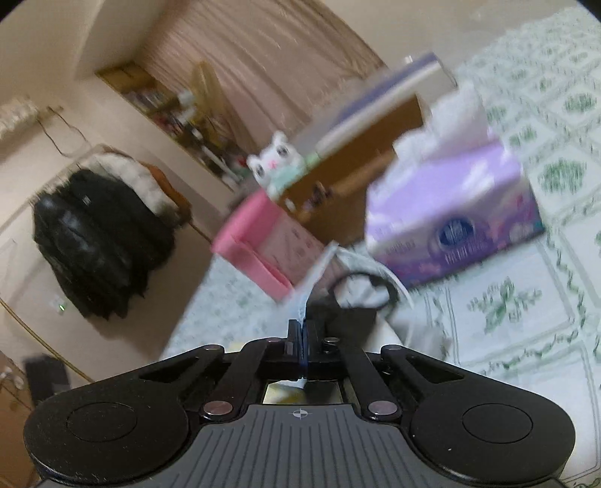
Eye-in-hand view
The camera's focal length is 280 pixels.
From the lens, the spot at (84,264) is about 35 inches away.
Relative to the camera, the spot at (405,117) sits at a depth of 16 inches.
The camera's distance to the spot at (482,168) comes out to 6 inches.
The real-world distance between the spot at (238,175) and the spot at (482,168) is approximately 77 inches.
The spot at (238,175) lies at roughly 76 inches from the camera.
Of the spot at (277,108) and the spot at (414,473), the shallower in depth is the spot at (414,473).
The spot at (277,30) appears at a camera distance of 62 inches.
